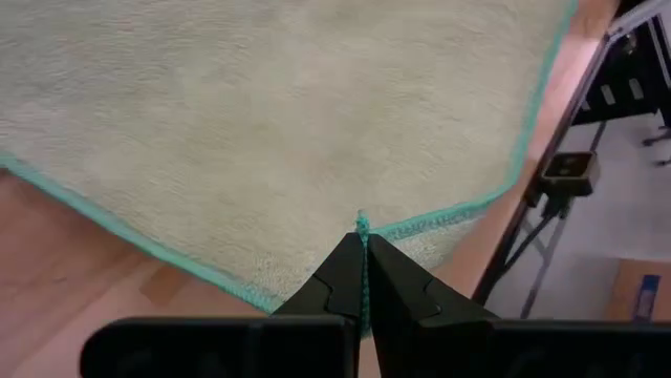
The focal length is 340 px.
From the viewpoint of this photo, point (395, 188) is 278 millimeters away.
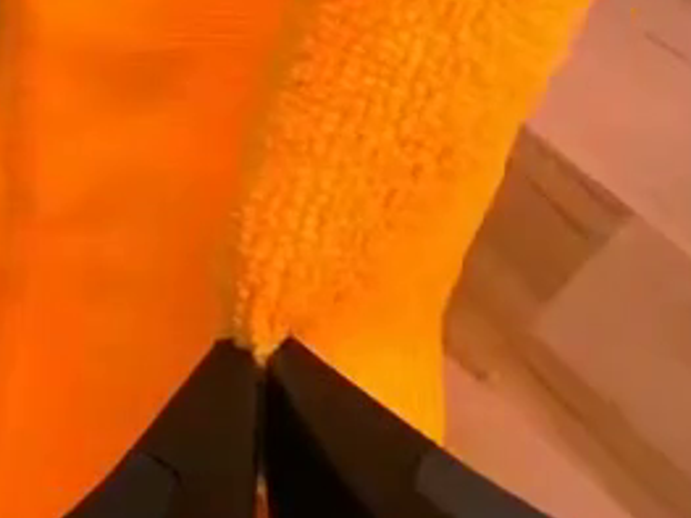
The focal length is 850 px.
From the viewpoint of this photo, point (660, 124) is 174 millimeters away.
